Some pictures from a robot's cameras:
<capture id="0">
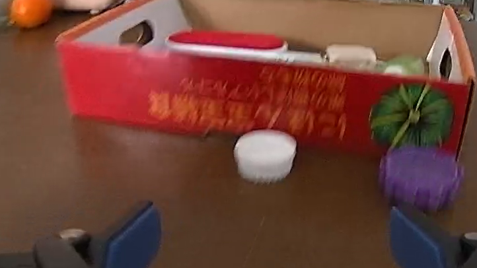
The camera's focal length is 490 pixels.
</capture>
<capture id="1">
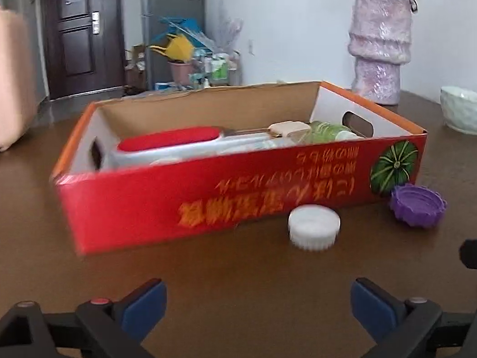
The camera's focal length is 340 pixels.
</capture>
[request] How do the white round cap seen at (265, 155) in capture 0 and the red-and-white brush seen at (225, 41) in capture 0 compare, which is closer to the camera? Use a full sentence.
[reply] Of the red-and-white brush seen at (225, 41) in capture 0 and the white round cap seen at (265, 155) in capture 0, the one nearer the lens is the white round cap.
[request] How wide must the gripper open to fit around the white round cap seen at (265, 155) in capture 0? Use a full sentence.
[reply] Width-wise, the white round cap seen at (265, 155) in capture 0 comes in at 4.2 cm.
